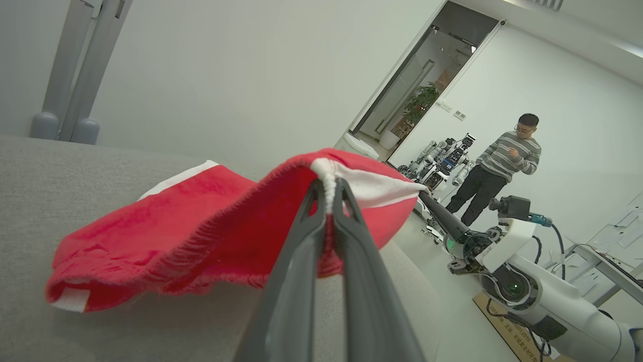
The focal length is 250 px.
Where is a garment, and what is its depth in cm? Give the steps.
Location: (496, 161)
Edge pixels: (500, 175), (520, 139)
Apparent size = √((520 - 500)² + (175 - 139)²) = 41 px
Physical size ≈ 39.3 cm
Depth = focal length × physical size / apparent size = 250 × 39.3 / 41 = 239.6 cm
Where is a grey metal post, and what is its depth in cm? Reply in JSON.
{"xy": [52, 111], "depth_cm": 46.8}
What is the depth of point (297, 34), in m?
0.71
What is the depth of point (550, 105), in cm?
251.8
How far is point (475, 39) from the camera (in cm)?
295.3
